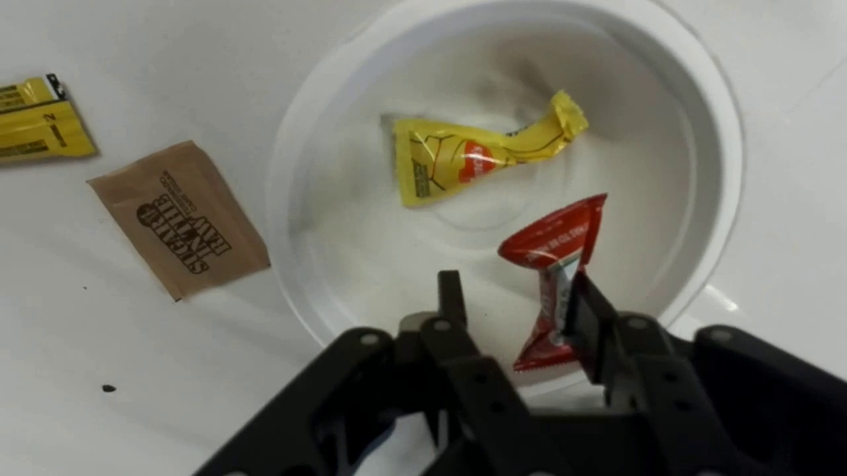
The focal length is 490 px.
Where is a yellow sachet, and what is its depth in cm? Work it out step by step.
Location: (456, 159)
Edges: (394, 165), (583, 132)
Span in the image = sqrt((583 - 394)^2 + (165 - 132)^2) = 192 px
Physical span: about 7.0 cm
Depth = focal length * physical span / span in the image = 490 * 7.0 / 192 = 17.9 cm
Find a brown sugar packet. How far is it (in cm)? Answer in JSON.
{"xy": [186, 224], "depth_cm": 20.3}
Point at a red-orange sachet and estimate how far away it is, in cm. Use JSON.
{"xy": [552, 244], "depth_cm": 15.2}
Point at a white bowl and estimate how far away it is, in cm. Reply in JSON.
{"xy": [724, 132], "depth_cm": 14.4}
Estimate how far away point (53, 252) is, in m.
0.21
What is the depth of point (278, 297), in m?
0.23
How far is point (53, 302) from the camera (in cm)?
22.2
